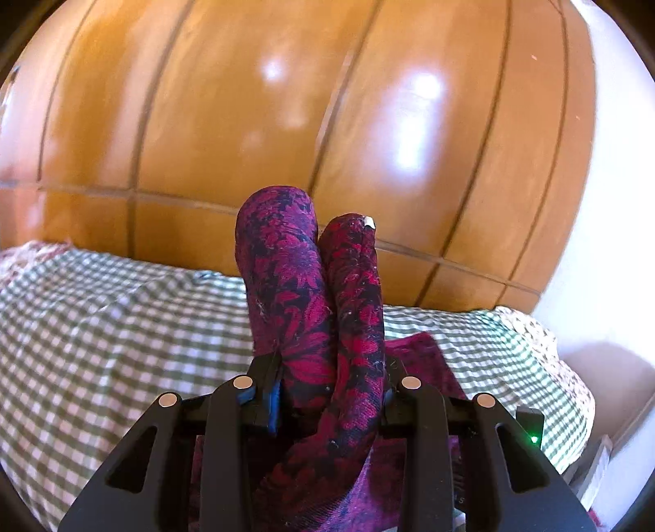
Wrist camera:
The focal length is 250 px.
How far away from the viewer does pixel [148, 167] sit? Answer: 382 mm
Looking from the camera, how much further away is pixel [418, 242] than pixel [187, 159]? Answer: 208 mm
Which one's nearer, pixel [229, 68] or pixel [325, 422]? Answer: Pixel [325, 422]
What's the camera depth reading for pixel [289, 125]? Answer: 416 mm
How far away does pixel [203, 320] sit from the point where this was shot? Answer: 363 mm
